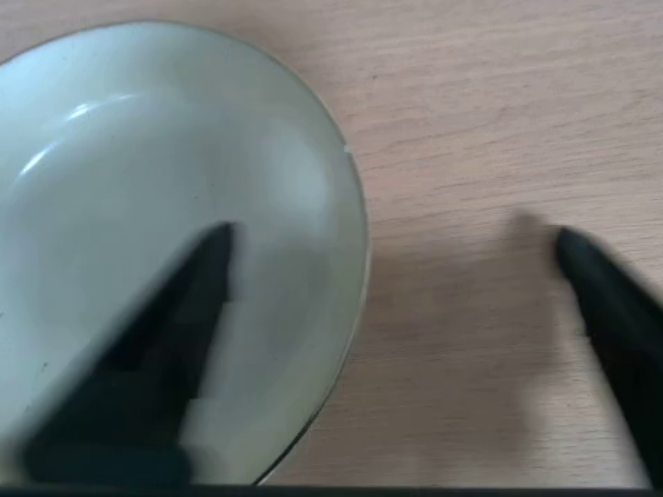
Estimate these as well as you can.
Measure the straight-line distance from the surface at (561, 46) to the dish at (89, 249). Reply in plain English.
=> Straight-line distance, the surface at (561, 46) to the dish at (89, 249): 188 millimeters.
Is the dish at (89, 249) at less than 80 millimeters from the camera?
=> Nope
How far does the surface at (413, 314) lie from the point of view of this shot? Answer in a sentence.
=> From the viewpoint of this photo, the surface at (413, 314) is 137 millimeters away.
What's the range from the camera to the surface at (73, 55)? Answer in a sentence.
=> From the lens, the surface at (73, 55) is about 160 millimeters away.
